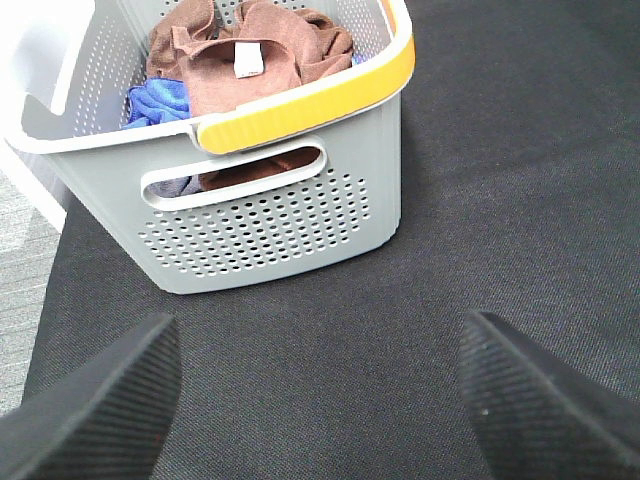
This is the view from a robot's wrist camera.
<question>Could you check if point 285,350 is closer to the camera than 50 centimetres?</question>
<answer>Yes.</answer>
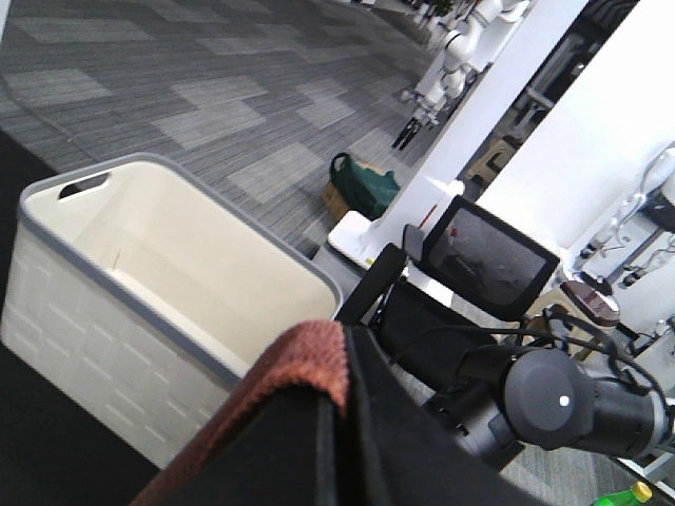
<question>Could you check if point 102,89 is closer to the camera than 170 centimetres?</question>
<answer>No.</answer>
